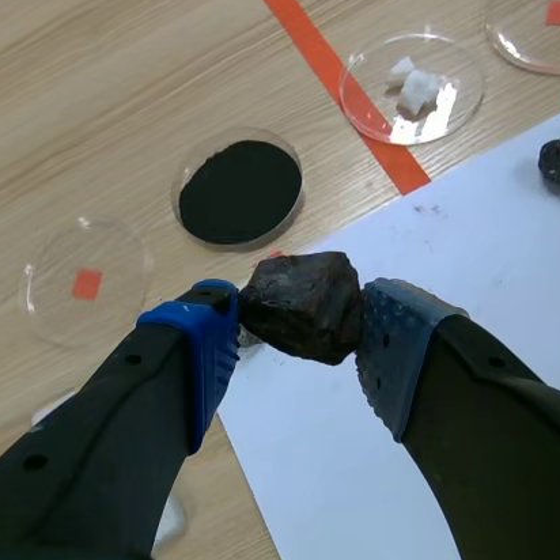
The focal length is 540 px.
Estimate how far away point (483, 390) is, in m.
0.097
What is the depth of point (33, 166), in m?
0.412
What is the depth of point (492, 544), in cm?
9.6
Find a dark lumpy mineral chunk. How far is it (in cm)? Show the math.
Pixel: (301, 301)
Edge pixels: (239, 307), (362, 307)
Size in the image = 362 - 239 = 123 px
Actual size ~ 3.2 cm
Distance = focal length * actual size / size in the image = 540 * 3.2 / 123 = 14.0 cm
